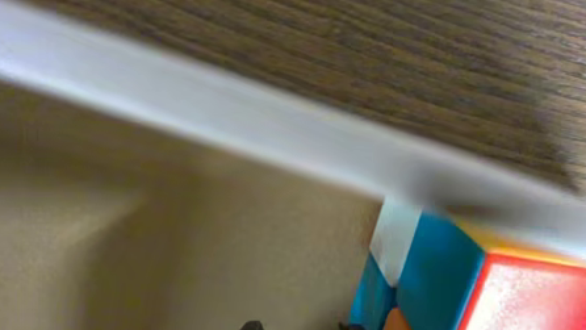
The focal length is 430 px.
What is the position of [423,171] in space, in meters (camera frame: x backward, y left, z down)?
(-0.118, -0.037, 0.002)

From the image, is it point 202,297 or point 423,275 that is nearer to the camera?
point 423,275

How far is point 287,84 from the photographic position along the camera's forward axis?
4.61 inches

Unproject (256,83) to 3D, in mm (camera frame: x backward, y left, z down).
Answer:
(-117, 10, -22)

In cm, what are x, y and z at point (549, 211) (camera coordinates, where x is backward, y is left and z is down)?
(-12.1, -7.5, 1.3)

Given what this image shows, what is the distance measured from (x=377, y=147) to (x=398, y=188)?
13 millimetres

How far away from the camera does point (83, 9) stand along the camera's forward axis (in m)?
0.113

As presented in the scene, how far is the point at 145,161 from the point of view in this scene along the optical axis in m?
0.117

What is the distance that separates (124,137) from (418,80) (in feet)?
0.268

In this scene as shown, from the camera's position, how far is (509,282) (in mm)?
81

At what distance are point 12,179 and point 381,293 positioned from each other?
105mm

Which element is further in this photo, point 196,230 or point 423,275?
point 196,230

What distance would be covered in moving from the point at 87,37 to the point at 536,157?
0.128 metres

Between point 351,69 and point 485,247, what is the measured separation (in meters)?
0.059

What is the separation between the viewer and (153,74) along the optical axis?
115mm

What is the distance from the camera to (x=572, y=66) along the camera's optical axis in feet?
0.388

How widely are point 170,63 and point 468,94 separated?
8.2 cm

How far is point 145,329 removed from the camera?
0.126 meters

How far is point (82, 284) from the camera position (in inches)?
4.84

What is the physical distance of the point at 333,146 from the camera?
118mm
